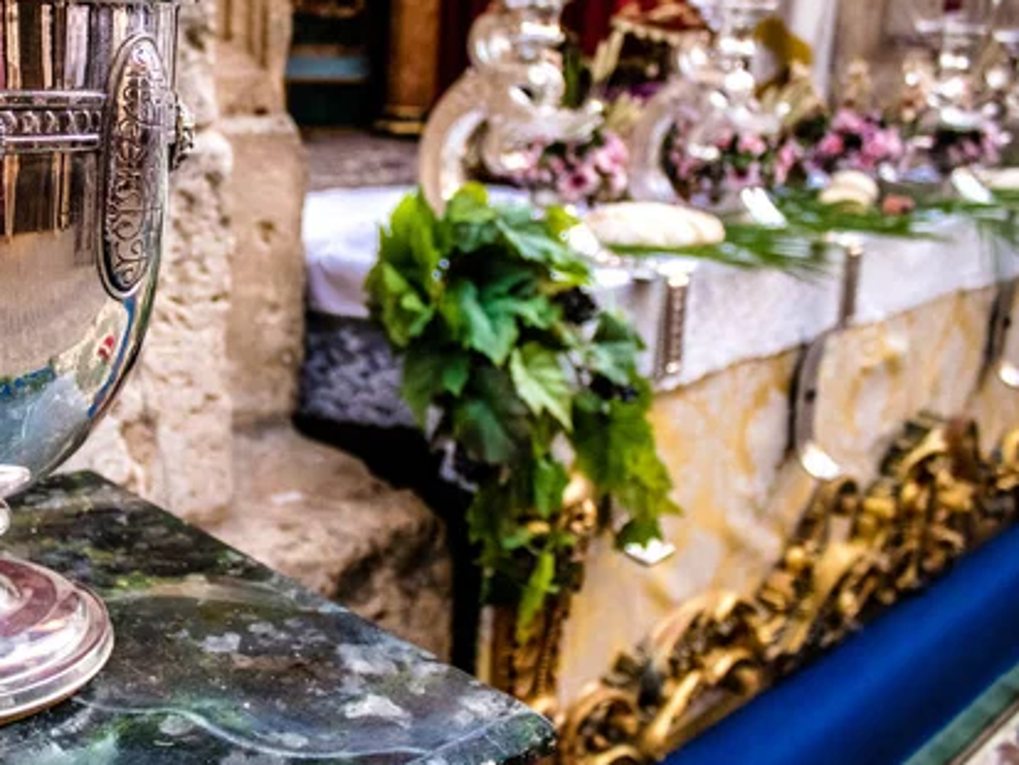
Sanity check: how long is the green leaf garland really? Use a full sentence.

The real-world length of the green leaf garland comes to approximately 0.38 meters.

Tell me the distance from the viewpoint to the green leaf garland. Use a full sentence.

The range from the camera to the green leaf garland is 1.77 meters.

